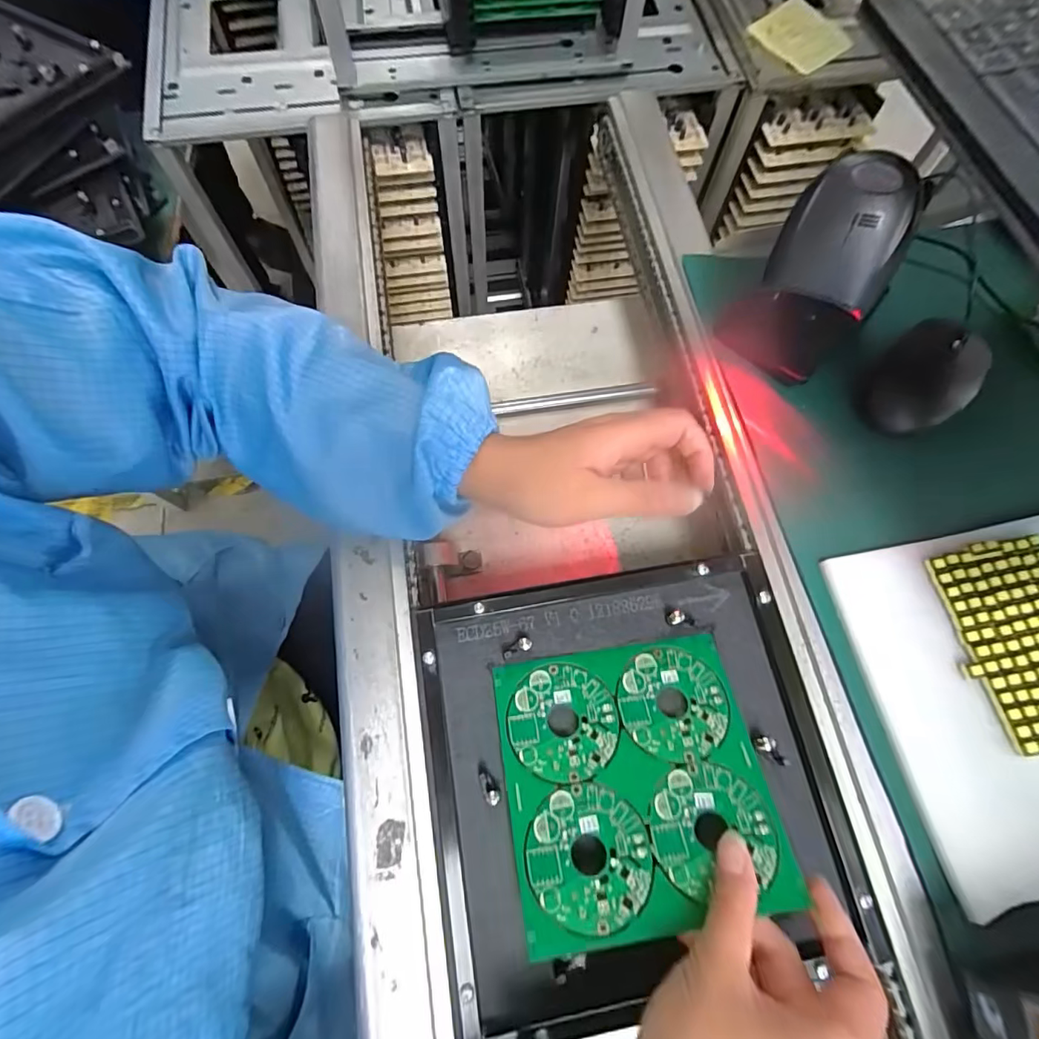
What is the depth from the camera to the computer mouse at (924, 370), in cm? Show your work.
Opposite edges: (872, 428), (974, 332)
Physical size parallel to the image plane: about 10.4 cm
Size in the image = sqrt((974 - 872)^2 + (428 - 332)^2) = 140 px
Focal length: about 510 px
Distance from the camera = focal length * physical size / size in the image = 510 * 10.4 / 140 = 37.9 cm
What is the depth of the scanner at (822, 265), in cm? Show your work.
Opposite edges: (902, 155), (761, 371)
Physical size parallel to the image plane: about 17.4 cm
Size in the image = sqrt((902 - 761)^2 + (371 - 155)^2) = 258 px
Distance from the camera = focal length * physical size / size in the image = 510 * 17.4 / 258 = 34.4 cm
